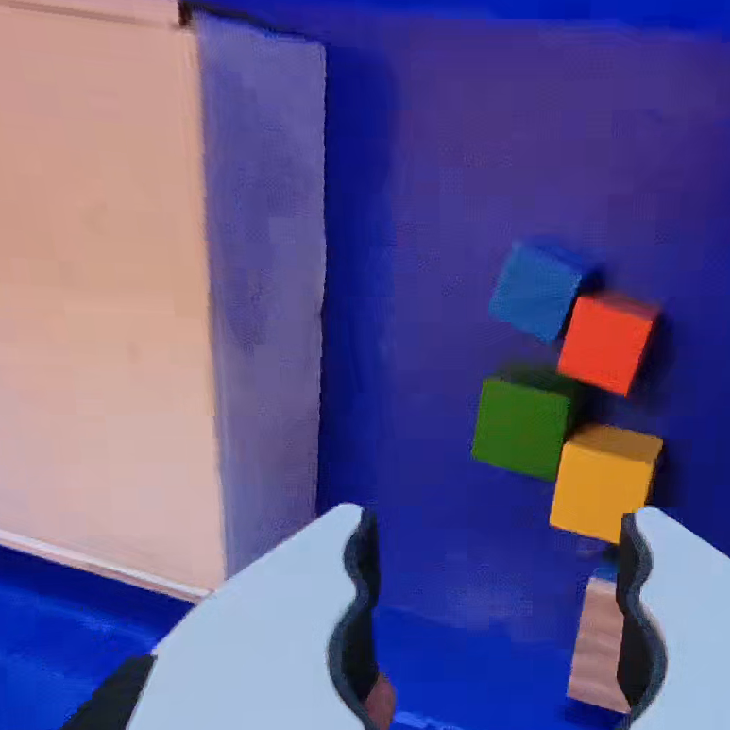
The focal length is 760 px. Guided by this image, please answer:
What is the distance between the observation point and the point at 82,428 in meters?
0.24

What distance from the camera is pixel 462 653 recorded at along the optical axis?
0.807 ft

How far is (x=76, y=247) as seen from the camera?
0.743ft

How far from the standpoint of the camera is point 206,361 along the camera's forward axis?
21.7cm

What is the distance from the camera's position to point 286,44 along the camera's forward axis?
22.3cm

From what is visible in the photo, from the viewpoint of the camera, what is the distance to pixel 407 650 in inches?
9.75

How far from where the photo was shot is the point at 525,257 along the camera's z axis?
0.20 metres
